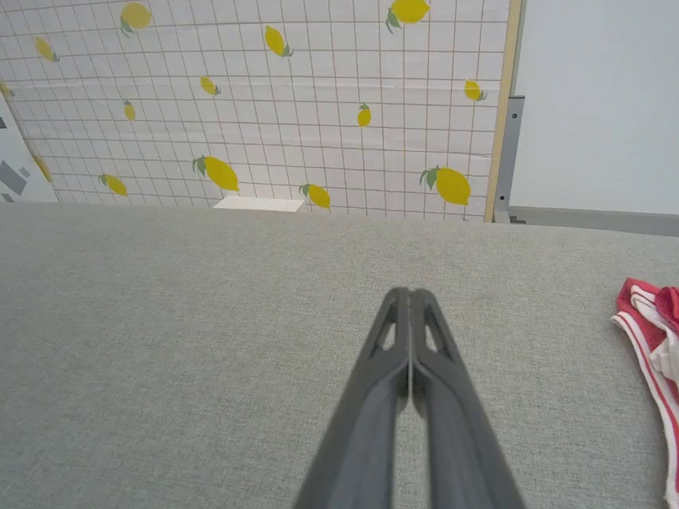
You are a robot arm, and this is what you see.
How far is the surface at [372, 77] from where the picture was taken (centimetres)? 83.2 cm
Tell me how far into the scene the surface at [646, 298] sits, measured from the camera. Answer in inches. 10.5 in
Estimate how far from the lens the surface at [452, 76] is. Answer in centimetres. 78.1 cm
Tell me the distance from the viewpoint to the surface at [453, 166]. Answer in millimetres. 878 mm
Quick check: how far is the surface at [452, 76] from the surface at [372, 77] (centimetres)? 16.5 cm
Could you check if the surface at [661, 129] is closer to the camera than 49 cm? no
